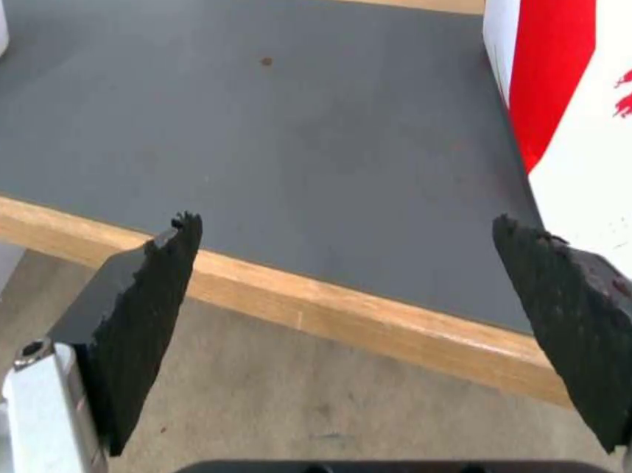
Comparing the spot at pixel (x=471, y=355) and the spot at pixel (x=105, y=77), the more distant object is the spot at pixel (x=105, y=77).
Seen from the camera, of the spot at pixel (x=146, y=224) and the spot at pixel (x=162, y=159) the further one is the spot at pixel (x=162, y=159).
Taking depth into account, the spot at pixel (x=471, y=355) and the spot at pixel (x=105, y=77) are 38 cm apart.
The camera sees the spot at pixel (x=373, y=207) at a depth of 25 cm.
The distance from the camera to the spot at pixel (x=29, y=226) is 26 cm.
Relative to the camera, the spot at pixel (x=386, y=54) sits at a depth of 38 cm.
